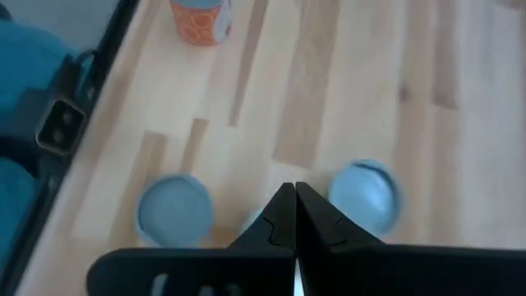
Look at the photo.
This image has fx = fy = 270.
Query: Work out how far the gripper fingertips are from the can seen at 201,16. Answer in millimetres.
Result: 227
